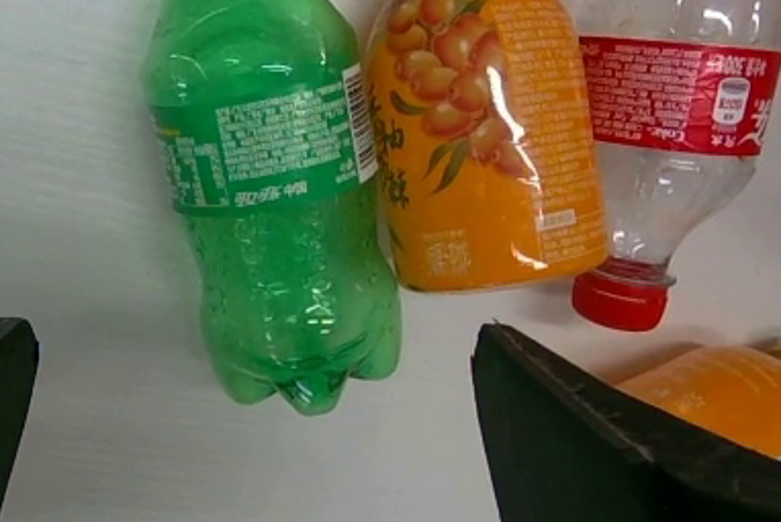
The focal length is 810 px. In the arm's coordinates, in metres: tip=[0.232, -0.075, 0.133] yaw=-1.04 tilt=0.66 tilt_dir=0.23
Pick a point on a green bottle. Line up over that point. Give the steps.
Green bottle: pixel (264, 191)
Going straight down, the gripper lands at: (199, 241)
Gap right in the picture ≈ 0.016 m
Gap up in the picture ≈ 0.016 m
Picture right, in the arm's axes = (cos(yaw), sin(yaw)) = (cos(-1.04), sin(-1.04)) = (0.506, -0.862)
Picture up, in the arm's axes = (-sin(yaw), cos(yaw)) = (0.862, 0.506)
Move = gap right · picture right + gap up · picture up = 0.016 · (0.506, -0.862) + 0.016 · (0.862, 0.506) = (0.022, -0.006) m
Goal = tip + move = (0.232, -0.075) + (0.022, -0.006) = (0.254, -0.081) m
Distance to move = √(0.022² + (-0.006)²) = 0.023 m
Lined up before the move (within 0.02 m)? 0.023 ≥ 0.02, so no
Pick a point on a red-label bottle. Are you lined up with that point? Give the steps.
Red-label bottle: pixel (683, 58)
Going straight down, the gripper lands at: (199, 241)
Gap right in the picture ≈ 0.136 m
Gap up in the picture ≈ 0.049 m
Picture right, in the arm's axes = (cos(yaw), sin(yaw)) = (cos(-1.04), sin(-1.04)) = (0.506, -0.862)
Picture up, in the arm's axes = (-sin(yaw), cos(yaw)) = (0.862, 0.506)
Move = gap right · picture right + gap up · picture up = 0.136 · (0.506, -0.862) + 0.049 · (0.862, 0.506) = (0.111, -0.092) m
Goal = tip + move = (0.232, -0.075) + (0.111, -0.092) = (0.343, -0.167) m
Distance to move = √(0.111² + (-0.092)²) = 0.144 m
Lined up (within 0.02 m)? 0.144 ≥ 0.02, so no
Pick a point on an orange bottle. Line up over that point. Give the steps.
Orange bottle: pixel (479, 99)
Going straight down, the gripper lands at: (199, 241)
Gap right in the picture ≈ 0.072 m
Gap up in the picture ≈ 0.039 m
Picture right, in the arm's axes = (cos(yaw), sin(yaw)) = (cos(-1.04), sin(-1.04)) = (0.506, -0.862)
Picture up, in the arm's axes = (-sin(yaw), cos(yaw)) = (0.862, 0.506)
Move = gap right · picture right + gap up · picture up = 0.072 · (0.506, -0.862) + 0.039 · (0.862, 0.506) = (0.070, -0.042) m
Goal = tip + move = (0.232, -0.075) + (0.070, -0.042) = (0.302, -0.117) m
Distance to move = √(0.070² + (-0.042)²) = 0.082 m
Lined up before the move (within 0.02 m)? 0.082 ≥ 0.02, so no
